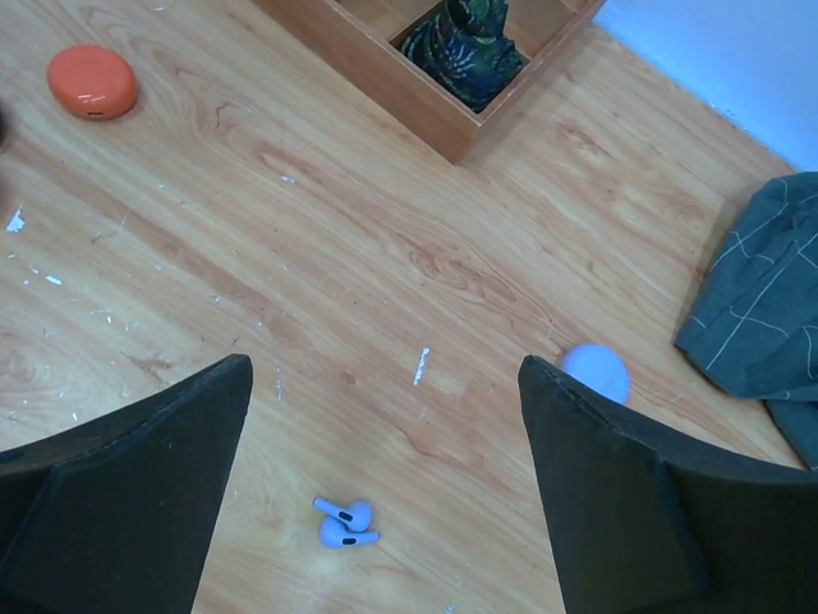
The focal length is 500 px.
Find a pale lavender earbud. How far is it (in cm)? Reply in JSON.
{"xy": [334, 534], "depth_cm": 26.3}
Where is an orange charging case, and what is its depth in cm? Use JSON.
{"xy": [92, 79], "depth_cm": 30.5}
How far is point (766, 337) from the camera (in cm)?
37.3
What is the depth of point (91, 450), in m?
0.079
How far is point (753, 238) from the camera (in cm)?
41.3
